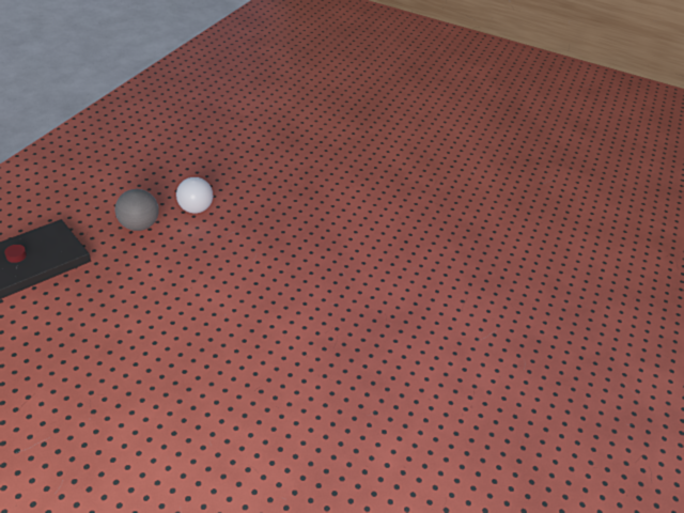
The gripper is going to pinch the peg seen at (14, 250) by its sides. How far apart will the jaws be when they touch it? Around 0.6 inches.
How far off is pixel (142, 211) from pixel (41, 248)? Around 3.7 inches.
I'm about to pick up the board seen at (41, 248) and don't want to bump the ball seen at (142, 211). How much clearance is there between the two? Around 1.6 inches.
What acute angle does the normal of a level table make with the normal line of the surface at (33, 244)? Around 0 degrees.
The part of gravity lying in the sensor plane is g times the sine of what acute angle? Around 47 degrees.
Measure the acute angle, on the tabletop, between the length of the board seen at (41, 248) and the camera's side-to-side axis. Around 40 degrees.
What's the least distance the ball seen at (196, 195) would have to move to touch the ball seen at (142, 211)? Around 0.8 inches.
